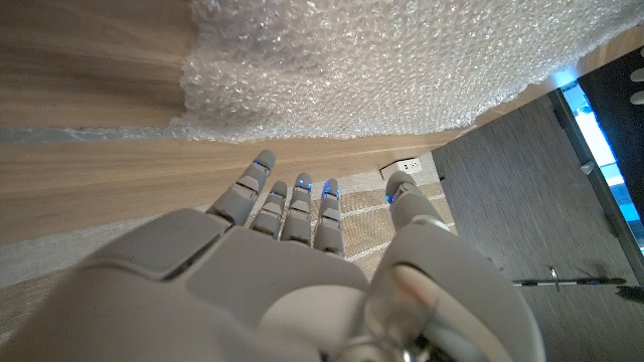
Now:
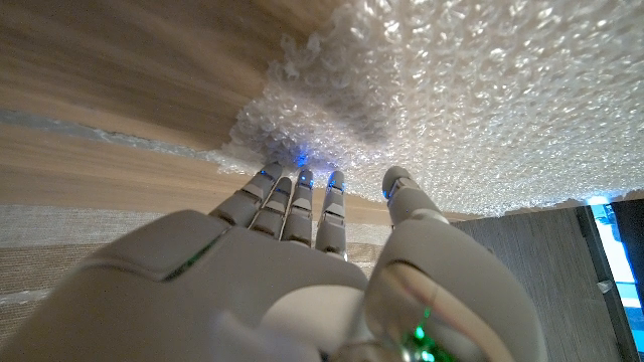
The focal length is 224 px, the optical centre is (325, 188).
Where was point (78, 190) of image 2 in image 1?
[74, 206]
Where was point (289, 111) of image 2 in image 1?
[223, 63]
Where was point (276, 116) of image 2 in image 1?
[215, 73]
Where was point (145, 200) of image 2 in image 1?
[138, 202]
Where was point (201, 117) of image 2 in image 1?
[151, 88]
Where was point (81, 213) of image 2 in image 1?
[85, 233]
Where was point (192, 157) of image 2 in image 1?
[161, 137]
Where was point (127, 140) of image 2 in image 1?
[97, 133]
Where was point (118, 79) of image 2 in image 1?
[67, 68]
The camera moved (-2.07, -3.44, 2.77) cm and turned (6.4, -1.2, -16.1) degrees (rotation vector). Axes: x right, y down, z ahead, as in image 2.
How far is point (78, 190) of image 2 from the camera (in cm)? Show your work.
In image 1: (74, 206)
Lens distortion: small
Corrected for the turn = (74, 206) rotated by (-6.4, 1.2, 16.1) degrees = (86, 162)
Parallax in y = 162 − 190 = -28 px
Pixels from centre = 162 − 188 = -26 px
Depth = (focal length × move down − pixels from centre × move ahead) ÷ parallax = (224 × (-3.44) − (-26) × 2.77) ÷ (-28) = (-770.56 − (-72.02)) ÷ (-28) = -698.54 ÷ (-28) = 24.9 cm
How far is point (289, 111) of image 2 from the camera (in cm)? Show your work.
In image 1: (223, 63)
Lens distortion: small, but non-square pixels can throw off triangulation
Depth ≈ 12.3 cm
